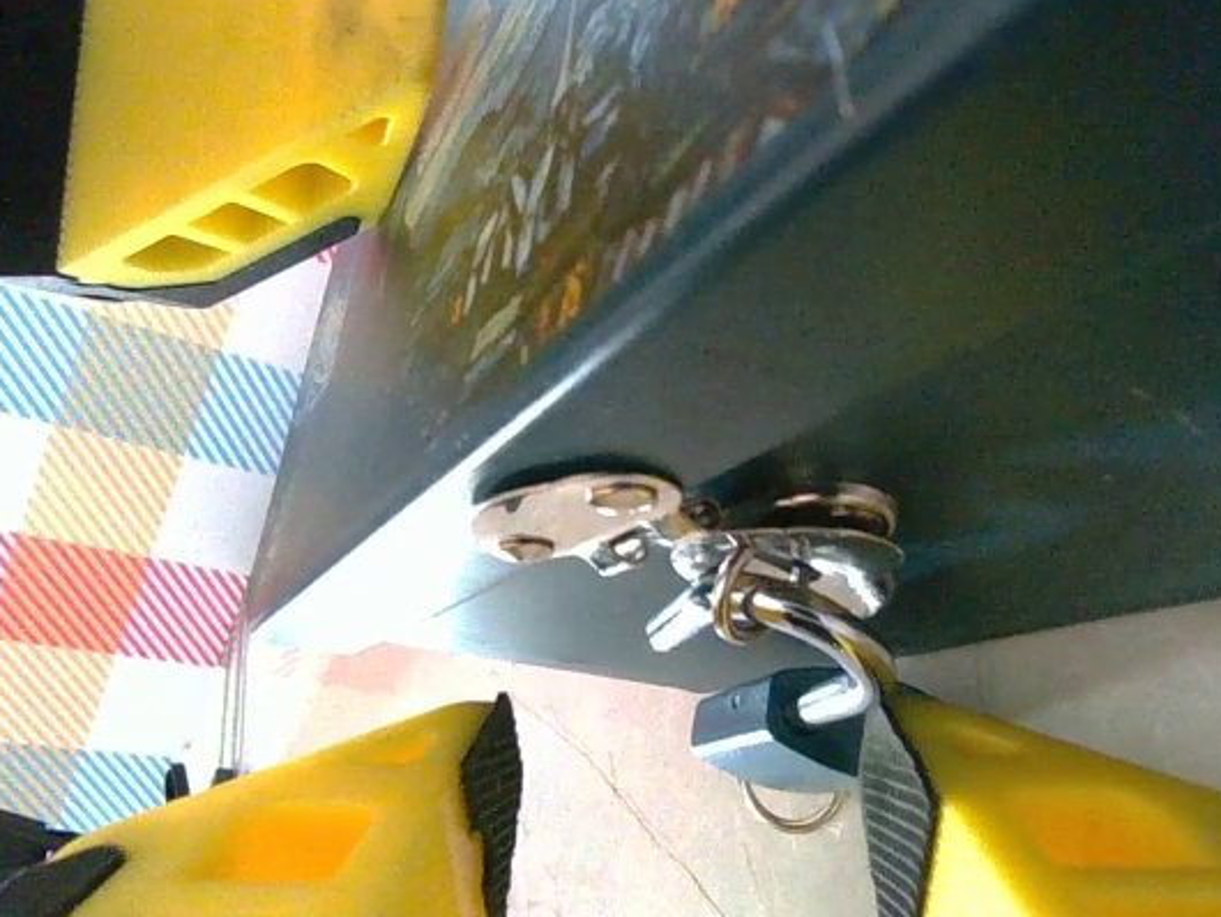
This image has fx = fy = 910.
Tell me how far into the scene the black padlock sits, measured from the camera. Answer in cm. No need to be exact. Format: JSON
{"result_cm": 11}
